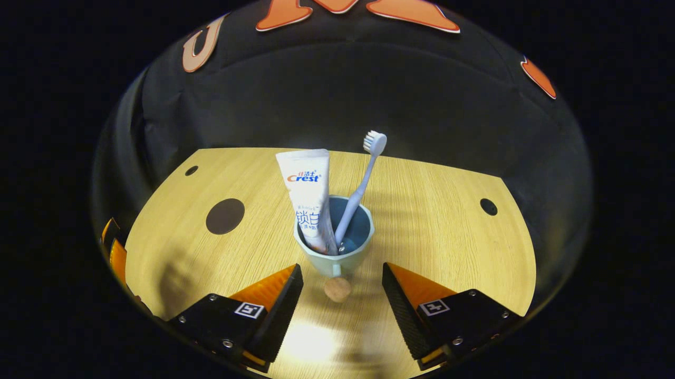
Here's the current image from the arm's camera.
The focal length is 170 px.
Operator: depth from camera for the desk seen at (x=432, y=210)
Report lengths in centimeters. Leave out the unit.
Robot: 29.4
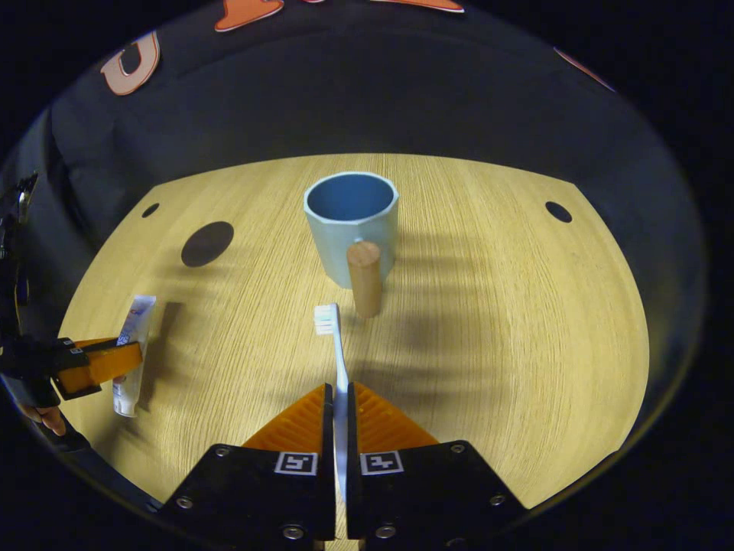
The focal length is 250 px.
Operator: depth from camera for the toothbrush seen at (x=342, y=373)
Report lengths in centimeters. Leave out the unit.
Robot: 14.7
